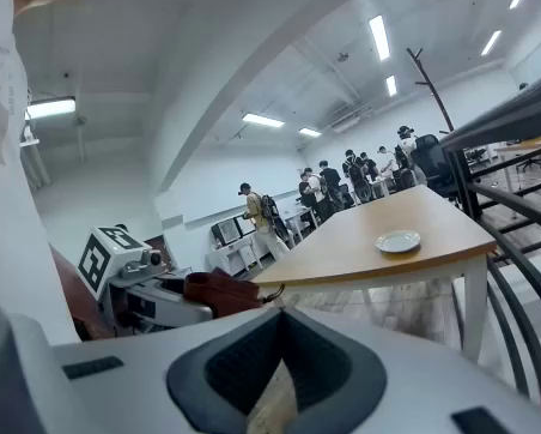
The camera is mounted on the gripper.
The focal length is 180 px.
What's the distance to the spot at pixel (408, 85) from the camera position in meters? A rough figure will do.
3.8

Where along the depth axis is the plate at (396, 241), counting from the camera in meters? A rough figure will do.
0.5

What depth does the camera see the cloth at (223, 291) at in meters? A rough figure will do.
0.2

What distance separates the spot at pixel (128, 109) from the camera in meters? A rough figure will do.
2.2

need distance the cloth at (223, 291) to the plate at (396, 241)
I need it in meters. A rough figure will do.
0.6

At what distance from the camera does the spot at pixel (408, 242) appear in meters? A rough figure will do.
0.5

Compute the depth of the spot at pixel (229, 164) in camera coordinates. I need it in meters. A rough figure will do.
4.2

